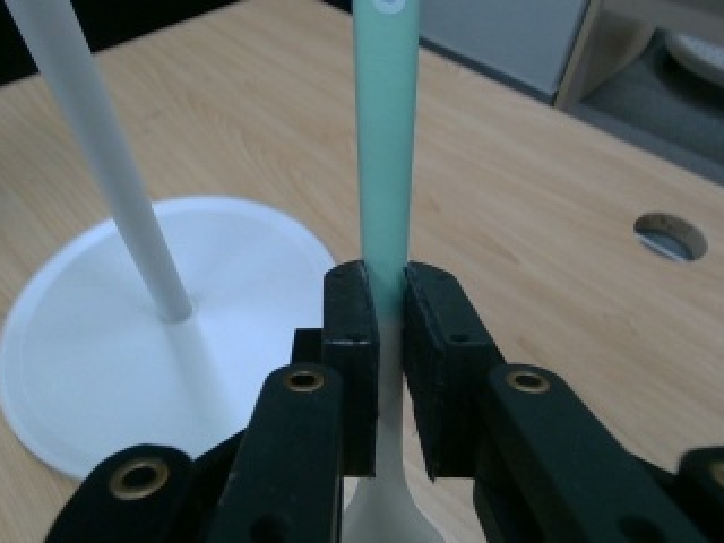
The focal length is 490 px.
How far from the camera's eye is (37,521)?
0.757 ft

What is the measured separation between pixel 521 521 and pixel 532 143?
1.378ft

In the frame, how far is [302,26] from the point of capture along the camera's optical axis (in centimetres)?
57.8

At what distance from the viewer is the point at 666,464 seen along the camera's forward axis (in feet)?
0.852

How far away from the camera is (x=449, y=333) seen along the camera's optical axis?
3.08 inches

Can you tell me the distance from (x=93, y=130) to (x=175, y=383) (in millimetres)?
144

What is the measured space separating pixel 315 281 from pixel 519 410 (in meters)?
0.260

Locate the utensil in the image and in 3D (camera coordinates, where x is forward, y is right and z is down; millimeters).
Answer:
[385, 148], at (86, 4, -22)

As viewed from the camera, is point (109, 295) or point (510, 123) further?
point (510, 123)

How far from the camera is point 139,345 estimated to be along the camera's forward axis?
0.286m

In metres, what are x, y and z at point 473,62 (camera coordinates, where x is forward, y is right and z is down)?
(1.606, 0.362, -0.680)

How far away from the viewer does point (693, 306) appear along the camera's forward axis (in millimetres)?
328

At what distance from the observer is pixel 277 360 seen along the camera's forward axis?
0.923ft

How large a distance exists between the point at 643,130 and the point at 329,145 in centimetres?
137.9

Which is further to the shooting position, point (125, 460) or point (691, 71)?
point (691, 71)

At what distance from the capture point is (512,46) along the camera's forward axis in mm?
1483

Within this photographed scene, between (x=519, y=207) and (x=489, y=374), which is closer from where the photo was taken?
(x=489, y=374)

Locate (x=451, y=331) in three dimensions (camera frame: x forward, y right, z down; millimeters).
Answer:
(79, 14, 10)
